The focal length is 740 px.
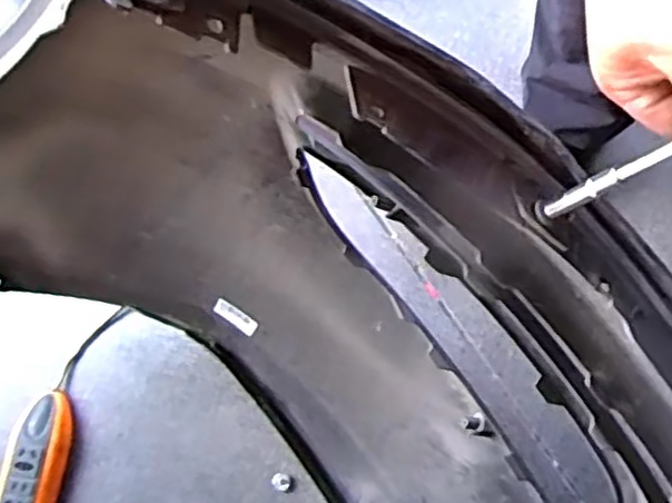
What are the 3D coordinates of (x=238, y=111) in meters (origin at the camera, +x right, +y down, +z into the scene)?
(-0.073, -0.105, 0.567)

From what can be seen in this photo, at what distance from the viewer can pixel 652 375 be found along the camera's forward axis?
561mm

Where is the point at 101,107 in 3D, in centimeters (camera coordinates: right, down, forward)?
(-18.7, -11.5, 60.3)

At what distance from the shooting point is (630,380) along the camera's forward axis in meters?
0.553

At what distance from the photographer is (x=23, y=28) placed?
496mm

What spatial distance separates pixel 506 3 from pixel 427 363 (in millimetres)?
586

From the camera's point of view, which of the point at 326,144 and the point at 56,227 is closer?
the point at 326,144

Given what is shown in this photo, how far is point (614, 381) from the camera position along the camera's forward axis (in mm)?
549

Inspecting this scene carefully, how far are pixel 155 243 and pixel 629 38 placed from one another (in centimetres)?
54.1

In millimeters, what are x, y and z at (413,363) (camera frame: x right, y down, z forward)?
(74, 108, 707)

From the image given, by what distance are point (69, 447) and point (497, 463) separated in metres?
0.550

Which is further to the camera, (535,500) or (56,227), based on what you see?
(56,227)

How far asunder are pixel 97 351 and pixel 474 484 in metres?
0.528

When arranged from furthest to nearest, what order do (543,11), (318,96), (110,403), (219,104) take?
(110,403), (543,11), (219,104), (318,96)

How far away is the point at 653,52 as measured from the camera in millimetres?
339

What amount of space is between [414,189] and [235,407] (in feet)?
1.619

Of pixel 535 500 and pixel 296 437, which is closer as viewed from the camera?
pixel 535 500

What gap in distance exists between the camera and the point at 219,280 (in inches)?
31.58

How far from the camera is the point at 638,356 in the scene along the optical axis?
0.559m

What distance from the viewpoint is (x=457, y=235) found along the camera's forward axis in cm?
53.6

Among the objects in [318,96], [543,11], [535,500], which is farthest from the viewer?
[543,11]

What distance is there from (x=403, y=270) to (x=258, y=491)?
32.1 centimetres

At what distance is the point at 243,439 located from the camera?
2.971 ft
